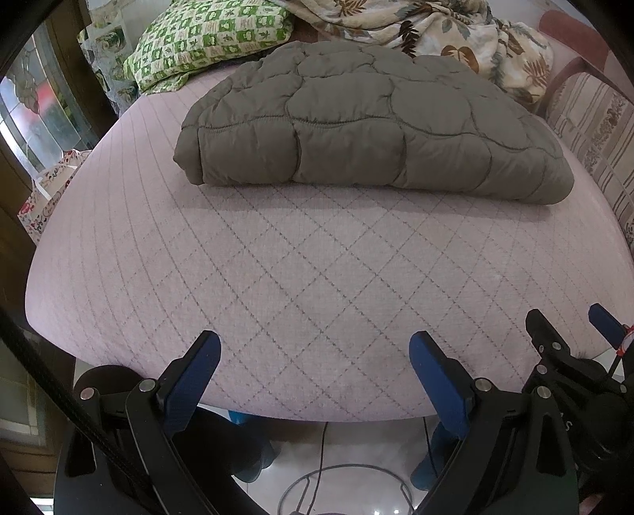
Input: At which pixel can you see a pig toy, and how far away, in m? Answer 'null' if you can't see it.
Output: null
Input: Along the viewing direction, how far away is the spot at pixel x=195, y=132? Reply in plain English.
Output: 0.193 m, roughly.
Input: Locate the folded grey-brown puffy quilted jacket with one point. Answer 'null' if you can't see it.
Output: x=356, y=131
